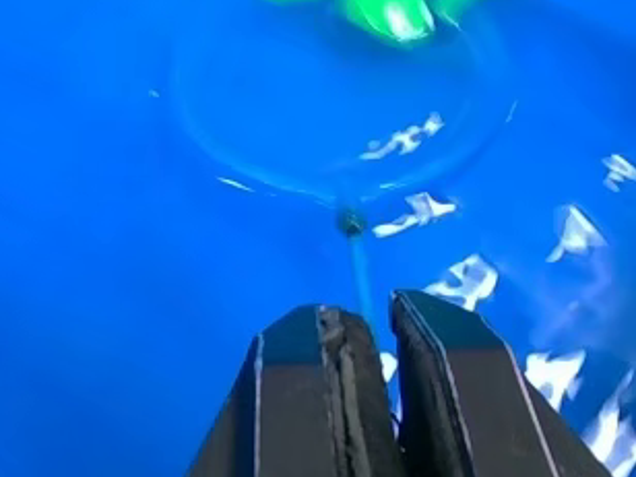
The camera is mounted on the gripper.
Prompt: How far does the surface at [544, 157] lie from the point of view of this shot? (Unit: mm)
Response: approximately 179 mm

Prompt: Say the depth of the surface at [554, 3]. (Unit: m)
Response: approximately 0.190 m

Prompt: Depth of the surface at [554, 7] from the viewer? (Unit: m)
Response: approximately 0.190 m

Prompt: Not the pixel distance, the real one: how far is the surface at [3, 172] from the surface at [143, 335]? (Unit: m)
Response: approximately 0.054 m

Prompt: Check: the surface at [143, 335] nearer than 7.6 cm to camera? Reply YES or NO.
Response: NO

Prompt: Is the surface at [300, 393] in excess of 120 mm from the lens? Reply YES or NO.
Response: NO

